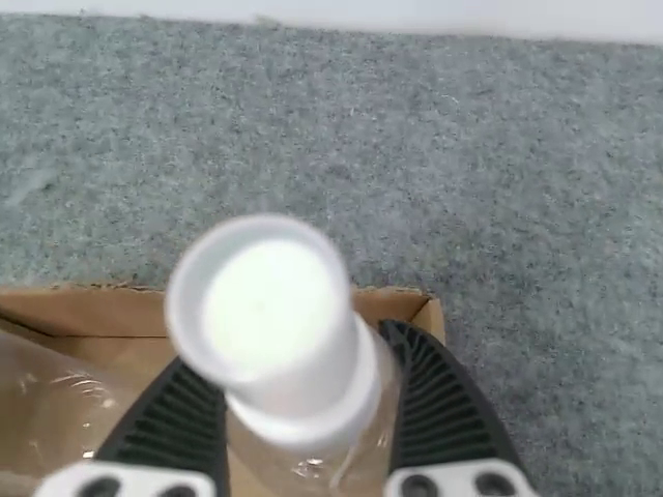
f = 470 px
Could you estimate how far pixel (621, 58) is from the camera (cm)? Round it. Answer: around 34 centimetres
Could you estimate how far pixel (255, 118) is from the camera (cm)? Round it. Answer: around 34 centimetres
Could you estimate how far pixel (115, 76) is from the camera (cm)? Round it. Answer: around 35 centimetres
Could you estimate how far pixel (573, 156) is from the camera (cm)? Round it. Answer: around 31 centimetres
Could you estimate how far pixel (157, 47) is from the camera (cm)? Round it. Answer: around 36 centimetres
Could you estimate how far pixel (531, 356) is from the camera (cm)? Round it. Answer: around 26 centimetres
